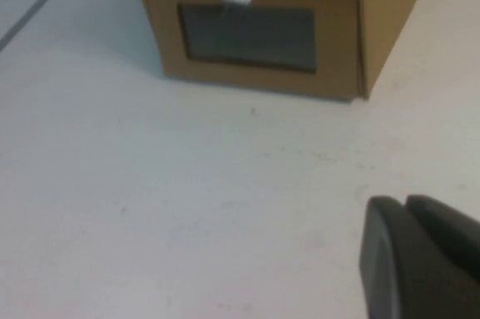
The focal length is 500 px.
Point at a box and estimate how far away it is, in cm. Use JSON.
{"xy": [317, 36], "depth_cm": 52.7}
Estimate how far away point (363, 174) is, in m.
0.490
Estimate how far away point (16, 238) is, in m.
0.554
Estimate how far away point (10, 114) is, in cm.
75.0
